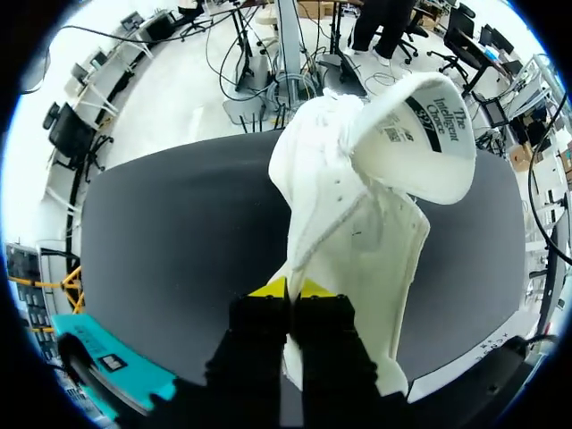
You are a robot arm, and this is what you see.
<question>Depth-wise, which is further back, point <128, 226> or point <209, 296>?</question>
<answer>Point <128, 226></answer>
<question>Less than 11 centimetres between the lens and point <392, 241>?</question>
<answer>No</answer>
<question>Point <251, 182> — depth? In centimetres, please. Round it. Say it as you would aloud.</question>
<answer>Twenty-four centimetres</answer>
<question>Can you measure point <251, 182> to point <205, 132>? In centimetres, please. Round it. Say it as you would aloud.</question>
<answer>One hundred twenty-two centimetres</answer>
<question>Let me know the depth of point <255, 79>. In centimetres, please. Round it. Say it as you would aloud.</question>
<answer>Eighty-three centimetres</answer>
